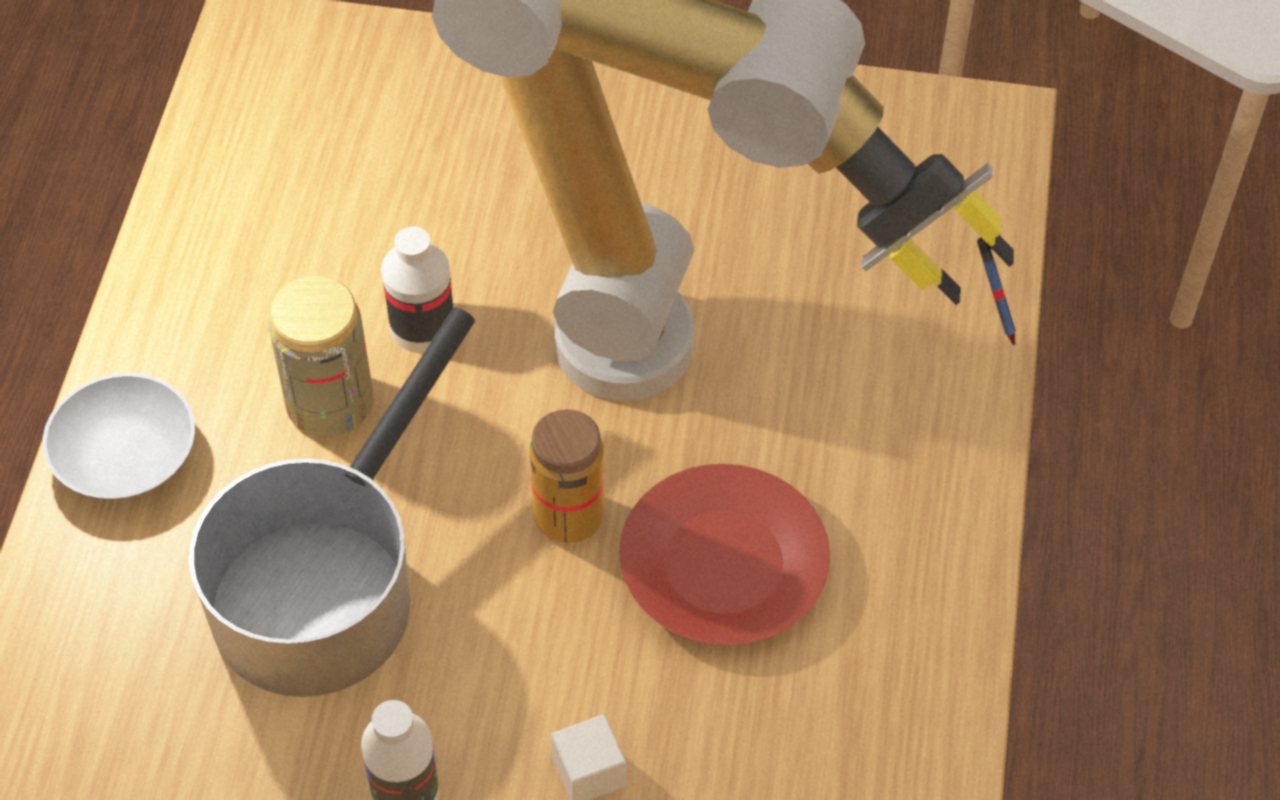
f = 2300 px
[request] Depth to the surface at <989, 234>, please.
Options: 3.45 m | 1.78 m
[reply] 1.78 m
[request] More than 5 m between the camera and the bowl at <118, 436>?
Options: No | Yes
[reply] No
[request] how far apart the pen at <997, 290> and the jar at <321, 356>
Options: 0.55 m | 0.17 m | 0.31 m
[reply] 0.55 m
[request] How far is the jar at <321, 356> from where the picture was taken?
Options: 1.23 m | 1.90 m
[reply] 1.90 m
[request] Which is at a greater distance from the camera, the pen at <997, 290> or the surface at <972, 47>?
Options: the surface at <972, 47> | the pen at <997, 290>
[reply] the surface at <972, 47>
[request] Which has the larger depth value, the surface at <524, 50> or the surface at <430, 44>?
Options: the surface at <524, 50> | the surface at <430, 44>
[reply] the surface at <430, 44>
